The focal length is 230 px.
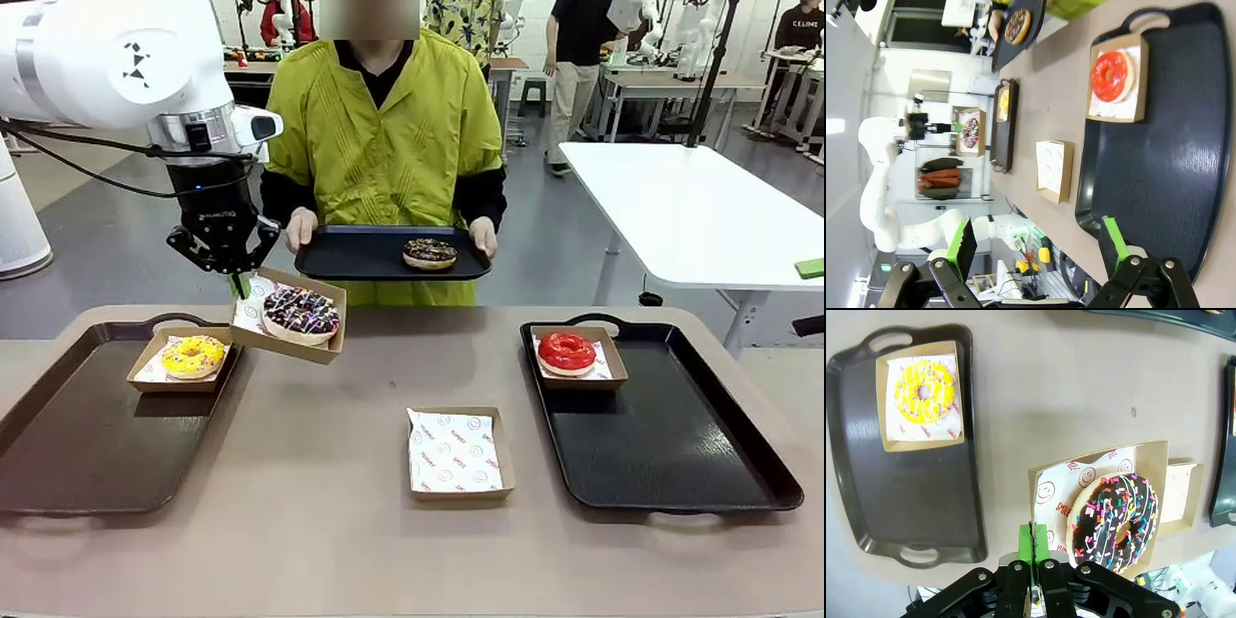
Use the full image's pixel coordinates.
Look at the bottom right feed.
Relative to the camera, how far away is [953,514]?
379mm

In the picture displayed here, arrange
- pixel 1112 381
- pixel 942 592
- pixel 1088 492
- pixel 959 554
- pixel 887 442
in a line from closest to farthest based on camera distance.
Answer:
pixel 942 592, pixel 1088 492, pixel 887 442, pixel 1112 381, pixel 959 554

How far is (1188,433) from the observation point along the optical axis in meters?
0.37

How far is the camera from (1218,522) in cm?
41.7

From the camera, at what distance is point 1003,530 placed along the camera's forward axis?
39.6cm

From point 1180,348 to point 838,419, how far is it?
64.1 cm

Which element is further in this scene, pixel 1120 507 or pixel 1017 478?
pixel 1017 478

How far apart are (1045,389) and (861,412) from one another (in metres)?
0.32

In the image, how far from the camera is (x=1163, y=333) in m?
0.31

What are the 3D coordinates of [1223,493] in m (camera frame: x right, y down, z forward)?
(0.455, 0.061, 0.405)

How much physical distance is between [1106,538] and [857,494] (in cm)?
43.9

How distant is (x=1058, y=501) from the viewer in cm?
16.4

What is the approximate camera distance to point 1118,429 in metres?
0.36

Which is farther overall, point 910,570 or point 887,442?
point 910,570

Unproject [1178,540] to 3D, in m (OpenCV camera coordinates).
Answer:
(0.339, 0.168, 0.437)

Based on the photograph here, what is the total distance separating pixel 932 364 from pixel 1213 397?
0.51 m

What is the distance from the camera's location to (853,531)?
0.36m
